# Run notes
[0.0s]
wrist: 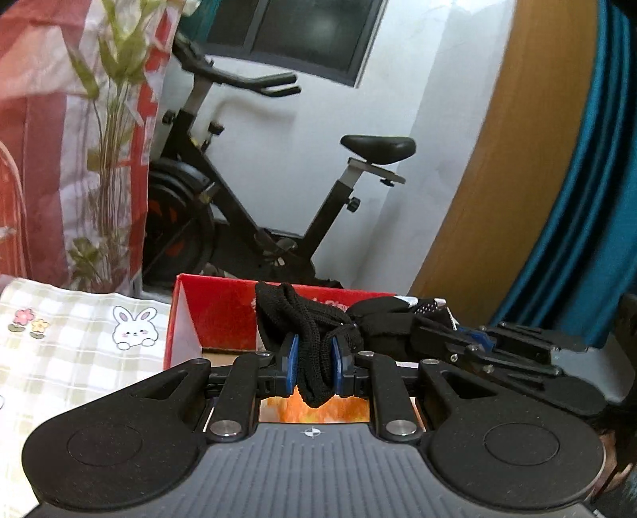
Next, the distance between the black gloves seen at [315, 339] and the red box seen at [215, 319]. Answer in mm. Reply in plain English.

Approximately 257mm.

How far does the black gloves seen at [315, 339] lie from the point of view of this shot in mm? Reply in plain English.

Approximately 139mm.

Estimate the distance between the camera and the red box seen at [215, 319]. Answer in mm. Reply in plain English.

361mm, roughly.

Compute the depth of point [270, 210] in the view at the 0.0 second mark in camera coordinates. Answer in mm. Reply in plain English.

Depth: 1288mm.

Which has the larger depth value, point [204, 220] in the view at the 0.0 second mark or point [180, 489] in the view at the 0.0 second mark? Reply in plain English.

Point [204, 220] in the view at the 0.0 second mark, it's more distant.

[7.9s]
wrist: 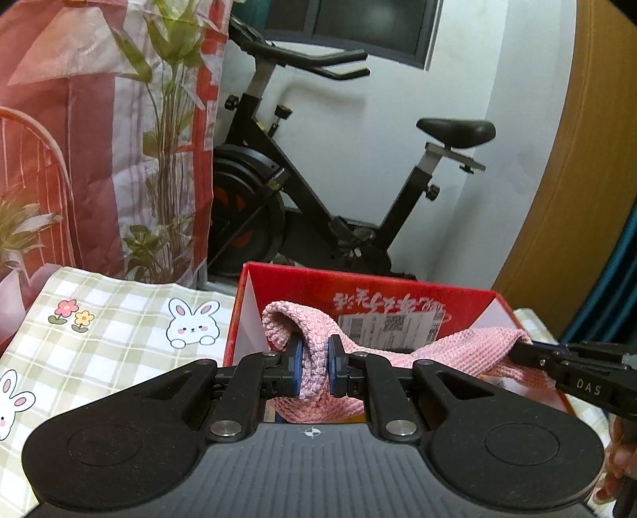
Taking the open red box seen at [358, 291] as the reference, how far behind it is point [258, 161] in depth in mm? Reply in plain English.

I'd say 606mm.

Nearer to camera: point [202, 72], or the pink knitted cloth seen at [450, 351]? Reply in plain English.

The closer one is the pink knitted cloth seen at [450, 351].

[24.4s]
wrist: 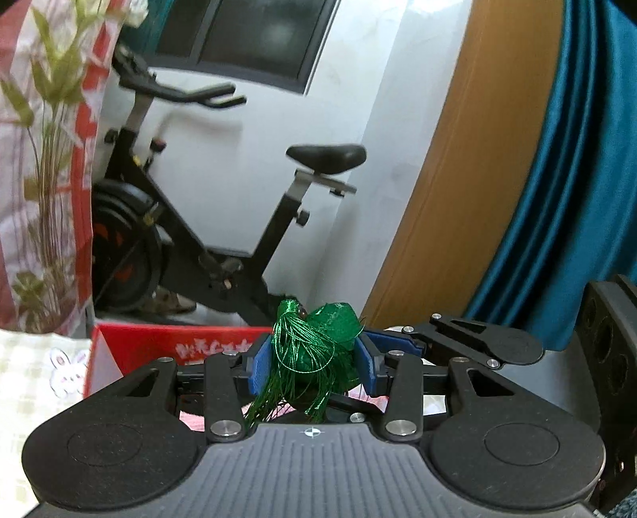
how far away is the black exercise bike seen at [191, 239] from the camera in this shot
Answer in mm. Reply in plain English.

I'd say 937mm.

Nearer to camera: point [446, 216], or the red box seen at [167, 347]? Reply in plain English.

The closer one is the red box seen at [167, 347].

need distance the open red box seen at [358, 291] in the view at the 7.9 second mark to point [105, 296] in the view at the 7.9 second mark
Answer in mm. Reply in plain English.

About 364mm.

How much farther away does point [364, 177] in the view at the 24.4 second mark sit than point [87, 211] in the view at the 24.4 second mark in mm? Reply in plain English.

392mm more distance.

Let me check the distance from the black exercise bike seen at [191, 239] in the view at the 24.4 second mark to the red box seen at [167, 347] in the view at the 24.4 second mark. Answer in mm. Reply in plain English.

About 710mm, straight-line.

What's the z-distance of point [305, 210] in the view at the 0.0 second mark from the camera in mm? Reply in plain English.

Around 1298mm.

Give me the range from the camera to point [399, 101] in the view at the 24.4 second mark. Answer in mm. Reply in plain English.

Its depth is about 884mm.

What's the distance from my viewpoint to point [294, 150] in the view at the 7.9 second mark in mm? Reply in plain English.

About 1157mm from the camera.

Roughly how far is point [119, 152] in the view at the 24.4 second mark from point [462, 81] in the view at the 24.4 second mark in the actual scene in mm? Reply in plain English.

It comes to 997mm.

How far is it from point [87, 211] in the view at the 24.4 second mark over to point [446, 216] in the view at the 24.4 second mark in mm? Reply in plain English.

About 1002mm.

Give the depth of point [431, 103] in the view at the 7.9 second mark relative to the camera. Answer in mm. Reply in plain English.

Estimated at 965mm.

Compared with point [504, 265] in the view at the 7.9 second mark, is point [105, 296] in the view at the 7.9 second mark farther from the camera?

No

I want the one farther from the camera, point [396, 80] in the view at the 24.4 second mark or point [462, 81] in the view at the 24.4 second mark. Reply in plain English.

Point [396, 80] in the view at the 24.4 second mark is the farther one.

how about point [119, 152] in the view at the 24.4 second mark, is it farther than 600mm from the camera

Yes

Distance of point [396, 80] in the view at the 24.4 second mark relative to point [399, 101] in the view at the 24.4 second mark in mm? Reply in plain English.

Best guess: 123mm.

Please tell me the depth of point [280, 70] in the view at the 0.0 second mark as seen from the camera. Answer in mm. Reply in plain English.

Its depth is about 1012mm.

